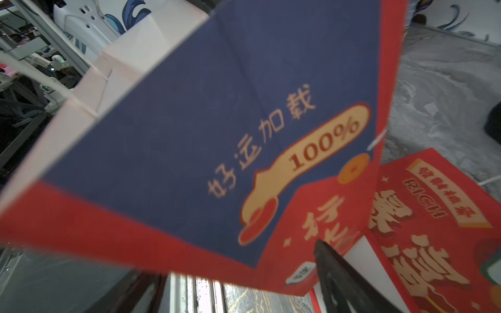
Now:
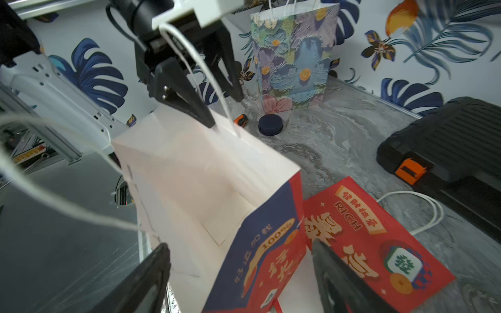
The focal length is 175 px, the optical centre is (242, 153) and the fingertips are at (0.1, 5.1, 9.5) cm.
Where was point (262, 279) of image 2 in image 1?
[289, 234]
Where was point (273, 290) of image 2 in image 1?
[309, 263]
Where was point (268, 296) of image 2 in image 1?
[300, 270]
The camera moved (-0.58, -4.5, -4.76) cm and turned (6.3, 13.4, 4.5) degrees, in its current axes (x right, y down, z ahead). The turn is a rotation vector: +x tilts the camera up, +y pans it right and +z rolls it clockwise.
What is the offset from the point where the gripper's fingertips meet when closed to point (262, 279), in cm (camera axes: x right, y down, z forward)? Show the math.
Same point in image 1: (289, 234)
Lens distortion: small, but non-square pixels can throw off triangulation
Depth: about 18.7 cm
Right of the camera: about 2.1 cm
Down from the camera: about 12.6 cm
From the fingertips = (right, down, depth) - fingertips = (2.1, 12.6, 18.7) - (0.1, 5.1, 9.5) = (2.0, 7.5, 9.2) cm
Between the fingers? no
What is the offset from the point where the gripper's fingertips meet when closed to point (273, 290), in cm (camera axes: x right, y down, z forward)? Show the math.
Same point in image 1: (309, 263)
Lens distortion: small, but non-square pixels can throw off triangulation
Depth: about 24.3 cm
Right of the camera: about 4.3 cm
Down from the camera: about 17.8 cm
From the fingertips = (right, down, depth) - fingertips = (4.3, 17.8, 24.3) - (0.1, 5.1, 9.5) = (4.2, 12.7, 14.8) cm
Between the fingers? no
